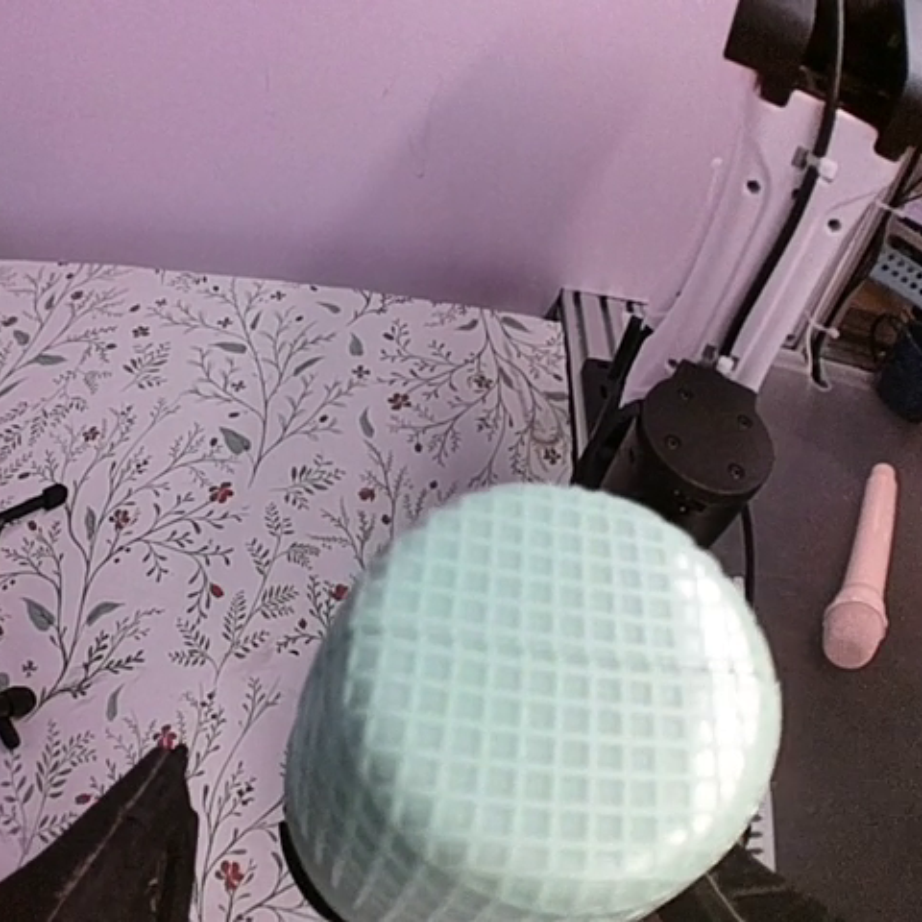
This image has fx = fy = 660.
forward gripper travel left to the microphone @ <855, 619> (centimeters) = 21.9
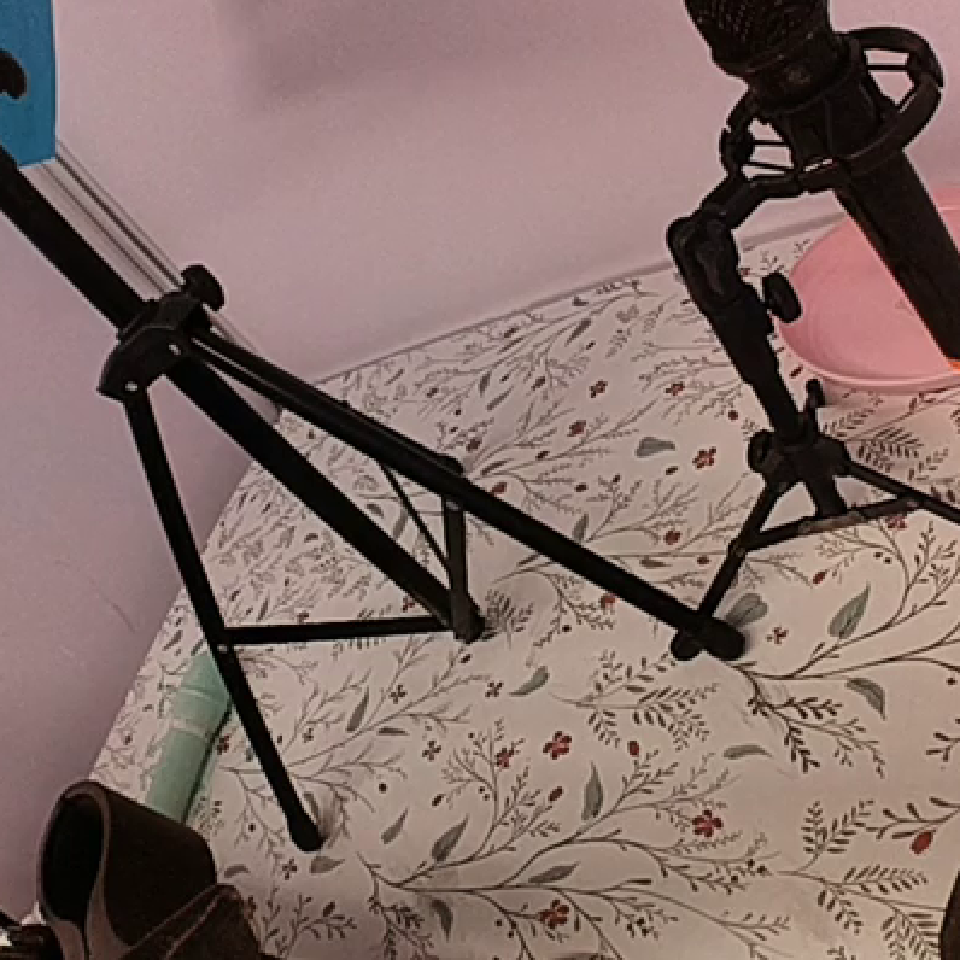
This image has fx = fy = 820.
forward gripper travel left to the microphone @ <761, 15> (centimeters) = 23.6
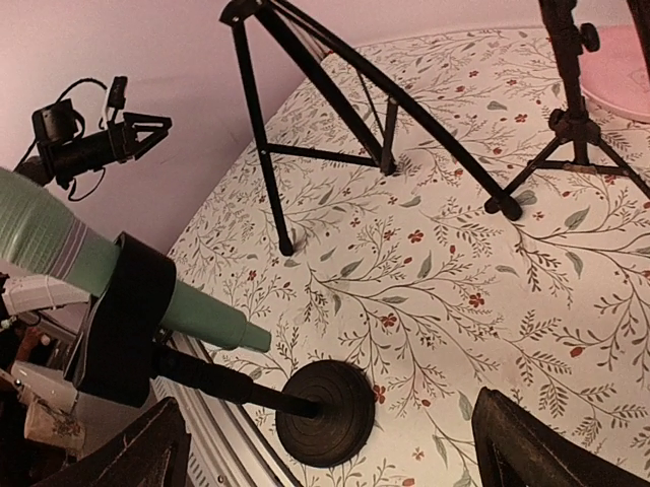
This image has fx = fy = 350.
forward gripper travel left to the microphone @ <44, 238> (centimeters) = 5.8
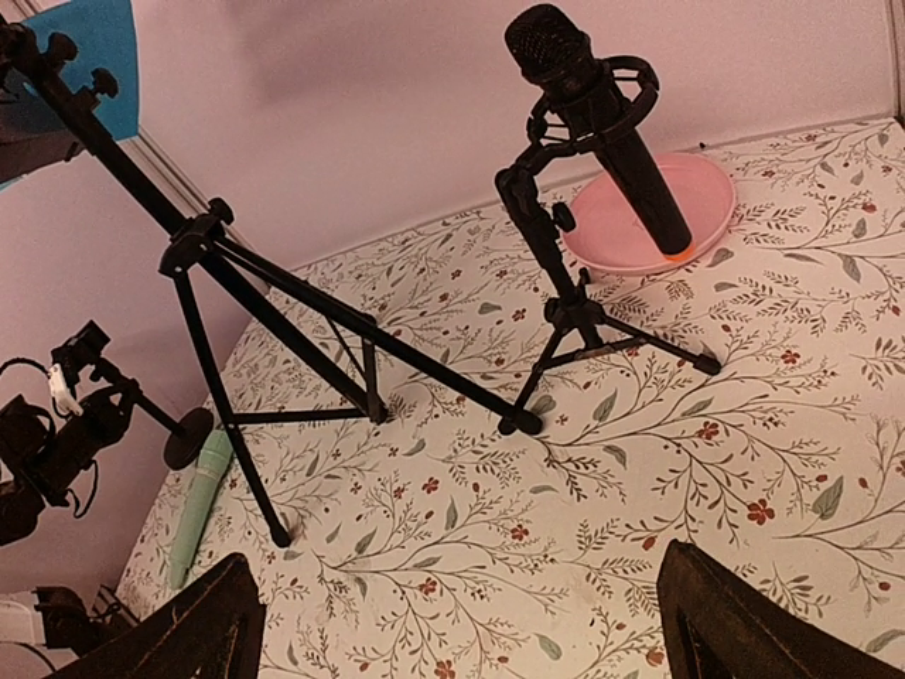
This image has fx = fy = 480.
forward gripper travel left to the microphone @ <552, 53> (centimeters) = 23.3
